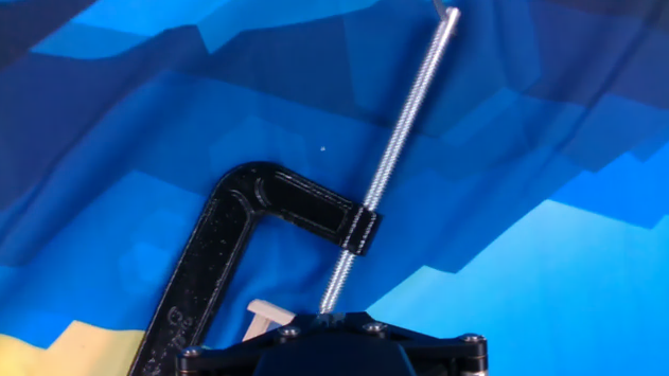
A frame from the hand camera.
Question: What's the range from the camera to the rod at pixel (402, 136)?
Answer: 39.0 centimetres.

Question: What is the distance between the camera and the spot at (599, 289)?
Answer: 43.1 centimetres.

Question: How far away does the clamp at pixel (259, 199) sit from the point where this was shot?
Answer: 38.3 centimetres.

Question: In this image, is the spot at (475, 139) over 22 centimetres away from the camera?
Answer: Yes.

